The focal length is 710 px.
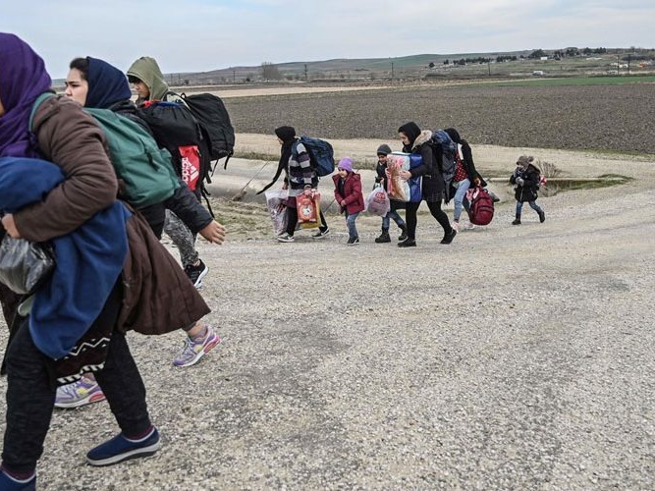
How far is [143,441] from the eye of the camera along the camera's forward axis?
3300mm

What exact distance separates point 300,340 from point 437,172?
4909mm

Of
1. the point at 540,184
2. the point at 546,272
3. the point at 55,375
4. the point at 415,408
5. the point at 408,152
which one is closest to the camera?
the point at 55,375

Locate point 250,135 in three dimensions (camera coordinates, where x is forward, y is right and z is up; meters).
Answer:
(34.50, -3.73, 5.39)

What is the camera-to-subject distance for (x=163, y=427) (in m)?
3.71

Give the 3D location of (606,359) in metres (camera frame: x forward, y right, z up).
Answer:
(4.81, 1.90, -0.78)

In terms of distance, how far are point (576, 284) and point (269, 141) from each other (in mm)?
23853

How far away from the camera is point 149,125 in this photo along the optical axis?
3984 mm

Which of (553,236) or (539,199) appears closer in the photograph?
(553,236)

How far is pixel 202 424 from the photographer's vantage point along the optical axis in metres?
3.75

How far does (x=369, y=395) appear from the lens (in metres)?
4.15

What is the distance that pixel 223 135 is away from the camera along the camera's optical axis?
5.66m

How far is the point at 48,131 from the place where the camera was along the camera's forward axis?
2.62 metres

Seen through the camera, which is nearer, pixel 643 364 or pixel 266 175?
pixel 643 364

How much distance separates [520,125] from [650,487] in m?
34.6

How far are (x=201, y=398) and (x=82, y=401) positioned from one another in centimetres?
65

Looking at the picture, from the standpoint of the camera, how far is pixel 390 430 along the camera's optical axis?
3717 mm

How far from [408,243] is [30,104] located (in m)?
7.37

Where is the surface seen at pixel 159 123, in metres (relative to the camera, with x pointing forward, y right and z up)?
(4.01, -0.95, 0.69)

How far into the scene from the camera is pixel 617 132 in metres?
30.5

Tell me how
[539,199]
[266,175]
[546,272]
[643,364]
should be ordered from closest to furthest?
[643,364], [546,272], [539,199], [266,175]

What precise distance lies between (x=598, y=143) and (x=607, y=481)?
1010 inches

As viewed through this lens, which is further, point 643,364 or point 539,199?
point 539,199
